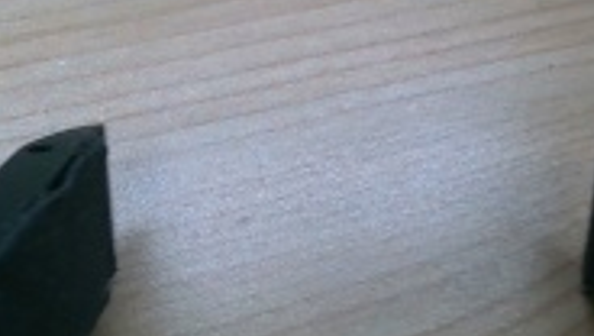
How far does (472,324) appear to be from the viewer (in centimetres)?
10.3

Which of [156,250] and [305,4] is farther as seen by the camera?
[305,4]

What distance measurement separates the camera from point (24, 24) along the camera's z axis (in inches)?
4.90

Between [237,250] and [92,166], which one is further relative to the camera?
[237,250]

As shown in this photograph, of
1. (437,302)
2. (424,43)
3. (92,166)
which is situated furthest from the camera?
(424,43)

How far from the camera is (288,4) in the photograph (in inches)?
5.04

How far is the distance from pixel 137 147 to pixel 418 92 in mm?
48

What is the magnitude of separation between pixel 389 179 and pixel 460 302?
0.022 meters

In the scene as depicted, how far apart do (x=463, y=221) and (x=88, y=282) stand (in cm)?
5.8

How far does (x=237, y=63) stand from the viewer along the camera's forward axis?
12.2cm

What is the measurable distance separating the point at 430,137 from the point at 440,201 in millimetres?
12

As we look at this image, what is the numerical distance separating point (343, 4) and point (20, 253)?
0.081 m

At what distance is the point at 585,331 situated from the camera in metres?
0.103

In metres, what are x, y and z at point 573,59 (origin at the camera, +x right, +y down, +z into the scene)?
(0.049, -0.019, 0.124)

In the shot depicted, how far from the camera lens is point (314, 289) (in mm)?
105

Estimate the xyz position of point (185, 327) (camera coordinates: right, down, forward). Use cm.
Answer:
(-1.6, 2.3, 10.2)

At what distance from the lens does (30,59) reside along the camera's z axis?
121 millimetres

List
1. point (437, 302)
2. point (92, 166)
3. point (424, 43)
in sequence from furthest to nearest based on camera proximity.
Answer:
point (424, 43)
point (437, 302)
point (92, 166)

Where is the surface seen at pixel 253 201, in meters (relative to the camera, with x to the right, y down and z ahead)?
(-0.007, 0.005, 0.111)

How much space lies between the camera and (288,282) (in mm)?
105

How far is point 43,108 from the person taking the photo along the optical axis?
0.117 m

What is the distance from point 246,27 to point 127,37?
21 millimetres

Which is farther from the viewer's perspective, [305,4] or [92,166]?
[305,4]
